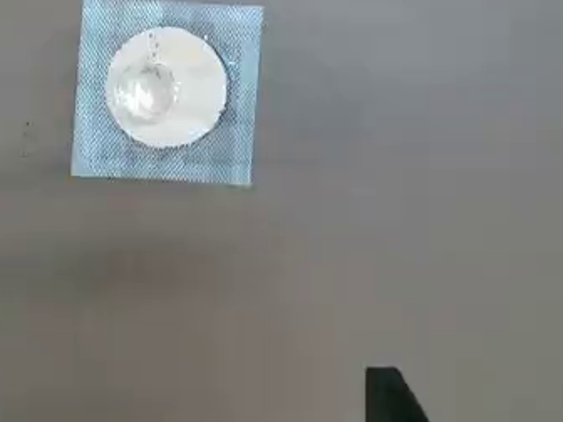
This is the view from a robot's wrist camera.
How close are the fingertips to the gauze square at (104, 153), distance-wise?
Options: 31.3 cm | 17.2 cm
31.3 cm
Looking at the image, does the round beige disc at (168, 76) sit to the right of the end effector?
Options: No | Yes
No
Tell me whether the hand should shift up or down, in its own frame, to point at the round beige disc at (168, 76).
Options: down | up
up
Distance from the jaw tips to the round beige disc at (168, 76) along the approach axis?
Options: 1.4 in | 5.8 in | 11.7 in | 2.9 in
11.7 in
